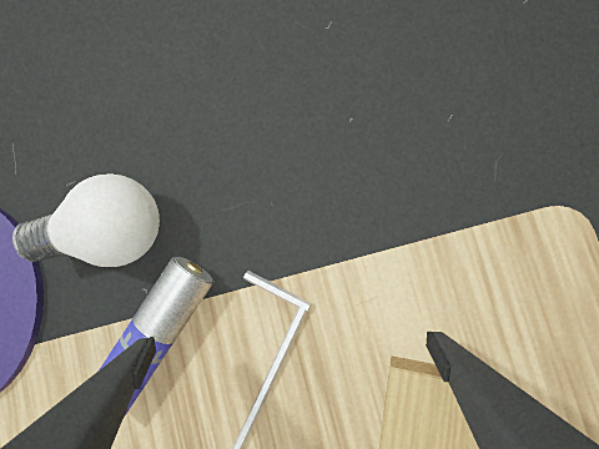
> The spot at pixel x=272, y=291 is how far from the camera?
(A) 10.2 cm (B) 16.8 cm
B
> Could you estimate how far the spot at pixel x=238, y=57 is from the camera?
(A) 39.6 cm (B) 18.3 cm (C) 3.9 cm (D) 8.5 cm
B
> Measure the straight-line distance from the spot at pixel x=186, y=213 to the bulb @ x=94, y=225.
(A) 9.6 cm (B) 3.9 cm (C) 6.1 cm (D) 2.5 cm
B
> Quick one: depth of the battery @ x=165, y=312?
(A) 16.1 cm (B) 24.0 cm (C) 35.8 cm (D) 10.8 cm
A
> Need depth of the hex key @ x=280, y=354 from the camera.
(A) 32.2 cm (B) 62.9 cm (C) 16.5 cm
C
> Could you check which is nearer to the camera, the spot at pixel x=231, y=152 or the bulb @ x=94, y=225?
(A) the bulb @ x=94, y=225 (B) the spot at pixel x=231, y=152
A
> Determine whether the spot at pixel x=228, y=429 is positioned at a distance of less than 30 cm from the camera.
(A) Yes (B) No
A
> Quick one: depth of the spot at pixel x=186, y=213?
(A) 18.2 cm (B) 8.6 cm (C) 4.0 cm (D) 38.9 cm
A
